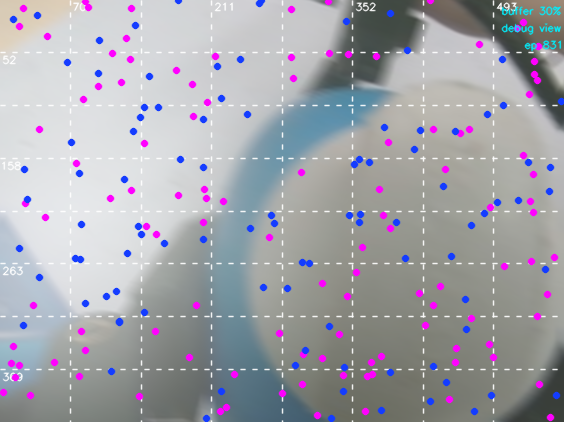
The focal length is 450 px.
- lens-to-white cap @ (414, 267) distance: 54 mm
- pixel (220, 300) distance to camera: 76 mm
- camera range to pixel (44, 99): 448 mm
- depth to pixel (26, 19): 475 mm
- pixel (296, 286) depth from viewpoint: 61 mm
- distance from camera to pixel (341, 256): 57 mm
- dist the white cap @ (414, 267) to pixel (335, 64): 225 mm
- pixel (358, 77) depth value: 250 mm
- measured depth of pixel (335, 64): 258 mm
